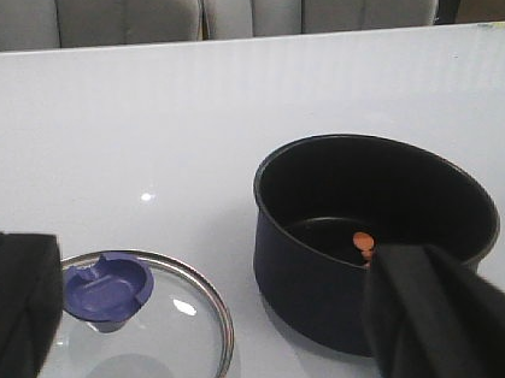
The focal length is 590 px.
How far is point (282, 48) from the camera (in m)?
0.92
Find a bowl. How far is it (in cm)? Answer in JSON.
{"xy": [326, 188], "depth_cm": 52.4}
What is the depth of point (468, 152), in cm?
67.0
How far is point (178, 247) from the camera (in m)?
0.51
